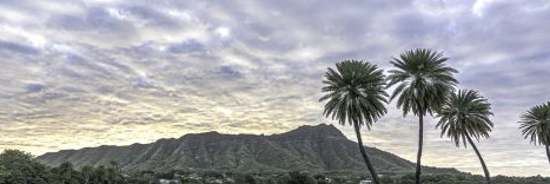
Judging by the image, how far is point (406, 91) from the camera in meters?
59.5

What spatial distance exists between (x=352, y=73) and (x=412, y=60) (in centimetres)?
772

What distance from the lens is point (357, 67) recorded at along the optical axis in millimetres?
58308

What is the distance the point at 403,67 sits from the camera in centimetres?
5993

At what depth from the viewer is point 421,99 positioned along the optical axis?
58455 millimetres

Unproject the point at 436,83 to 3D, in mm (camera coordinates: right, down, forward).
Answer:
(19465, -1063, 58236)

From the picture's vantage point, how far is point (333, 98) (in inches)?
2331

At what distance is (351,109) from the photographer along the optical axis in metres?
58.2

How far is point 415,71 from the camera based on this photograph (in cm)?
5919

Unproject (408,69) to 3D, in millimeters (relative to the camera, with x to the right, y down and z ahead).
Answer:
(16456, -2840, 59571)

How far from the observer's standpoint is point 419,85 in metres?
58.7

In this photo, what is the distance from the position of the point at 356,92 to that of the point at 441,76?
1033 centimetres

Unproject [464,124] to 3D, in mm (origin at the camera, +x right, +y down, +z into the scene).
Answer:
(28932, 4952, 73758)

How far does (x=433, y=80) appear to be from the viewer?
191 feet
